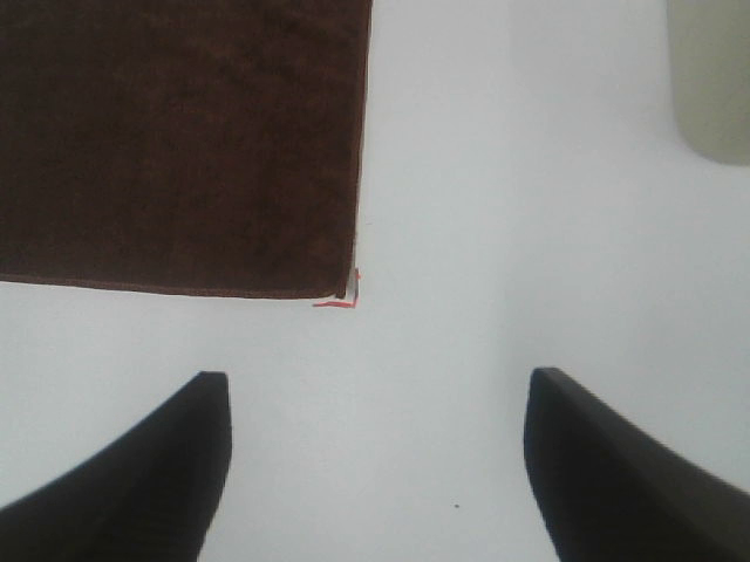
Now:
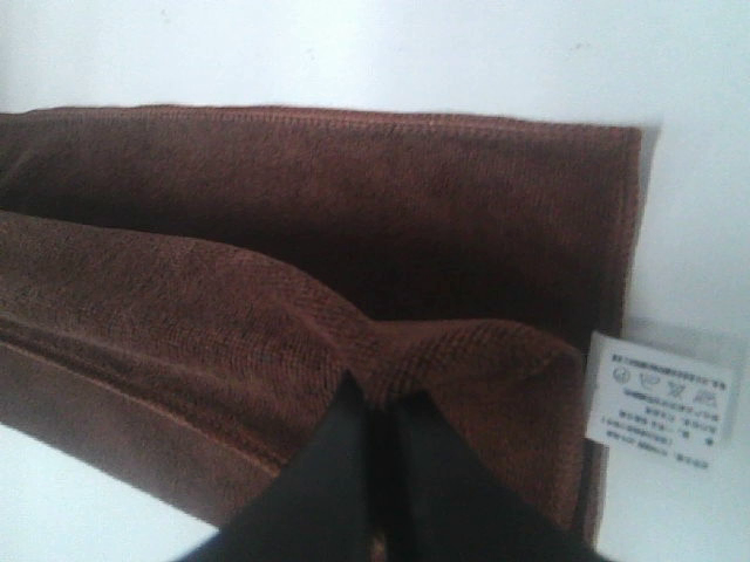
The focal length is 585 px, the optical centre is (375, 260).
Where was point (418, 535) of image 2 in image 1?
on the gripper
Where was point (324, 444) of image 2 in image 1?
on the gripper
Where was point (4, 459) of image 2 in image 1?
out of view
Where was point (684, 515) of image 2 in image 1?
[413, 98]
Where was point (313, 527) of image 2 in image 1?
on the gripper
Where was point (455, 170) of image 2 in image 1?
out of view
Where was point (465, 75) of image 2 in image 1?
out of view
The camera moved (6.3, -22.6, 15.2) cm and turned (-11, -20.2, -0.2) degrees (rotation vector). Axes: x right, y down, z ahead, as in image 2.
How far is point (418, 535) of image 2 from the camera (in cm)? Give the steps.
Same point in image 1: it moves with the camera, so can't triangulate
Depth ≈ 6.6 cm
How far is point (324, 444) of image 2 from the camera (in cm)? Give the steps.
Same point in image 1: it moves with the camera, so can't triangulate
Depth ≈ 8.7 cm
